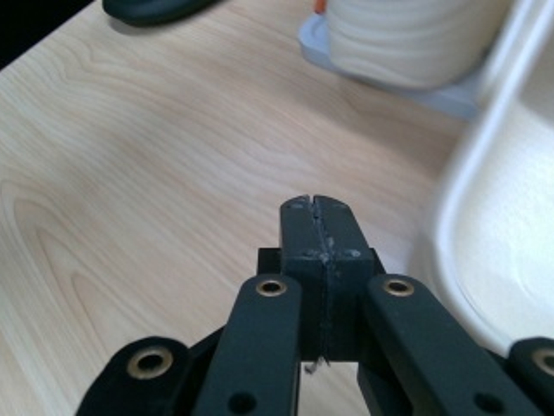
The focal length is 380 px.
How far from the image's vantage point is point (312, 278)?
0.255 feet

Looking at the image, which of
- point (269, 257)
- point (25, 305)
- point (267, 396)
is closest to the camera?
point (267, 396)

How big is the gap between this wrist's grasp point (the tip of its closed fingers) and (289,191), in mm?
94

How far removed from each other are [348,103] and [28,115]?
259 mm

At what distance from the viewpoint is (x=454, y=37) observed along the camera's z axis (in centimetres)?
17.0

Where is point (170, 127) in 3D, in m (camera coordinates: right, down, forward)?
(-0.072, -0.055, 0.256)

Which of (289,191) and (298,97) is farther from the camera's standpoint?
(298,97)

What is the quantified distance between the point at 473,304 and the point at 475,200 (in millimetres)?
51

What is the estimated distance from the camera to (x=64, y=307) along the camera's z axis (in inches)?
7.95

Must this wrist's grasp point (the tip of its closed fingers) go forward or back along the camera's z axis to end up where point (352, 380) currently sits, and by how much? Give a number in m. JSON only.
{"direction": "forward", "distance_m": 0.038}

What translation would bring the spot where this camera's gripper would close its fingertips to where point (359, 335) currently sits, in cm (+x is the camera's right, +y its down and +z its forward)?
(0.7, 2.0, -3.4)

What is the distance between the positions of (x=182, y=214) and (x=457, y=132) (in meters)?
0.16

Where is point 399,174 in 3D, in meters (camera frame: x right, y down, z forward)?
(0.063, -0.017, 0.194)

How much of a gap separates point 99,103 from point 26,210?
9.7 cm

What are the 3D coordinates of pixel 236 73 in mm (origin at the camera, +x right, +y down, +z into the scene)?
(-29, -96, 269)

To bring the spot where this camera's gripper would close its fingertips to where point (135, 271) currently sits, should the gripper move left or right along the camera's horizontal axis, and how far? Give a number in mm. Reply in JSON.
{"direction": "left", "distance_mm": 86}

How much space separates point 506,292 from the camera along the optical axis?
153mm

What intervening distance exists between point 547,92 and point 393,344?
7.31 inches

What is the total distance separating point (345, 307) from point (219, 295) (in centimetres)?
11.6

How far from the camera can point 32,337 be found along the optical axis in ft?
0.65

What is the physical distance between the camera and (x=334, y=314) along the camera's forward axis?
7.8cm

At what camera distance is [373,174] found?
0.20 meters

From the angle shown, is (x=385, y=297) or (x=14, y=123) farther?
(x=14, y=123)

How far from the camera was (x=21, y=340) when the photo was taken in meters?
0.20

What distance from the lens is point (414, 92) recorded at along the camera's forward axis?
0.699 feet

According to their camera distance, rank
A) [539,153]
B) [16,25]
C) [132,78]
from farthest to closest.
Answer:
[16,25], [132,78], [539,153]
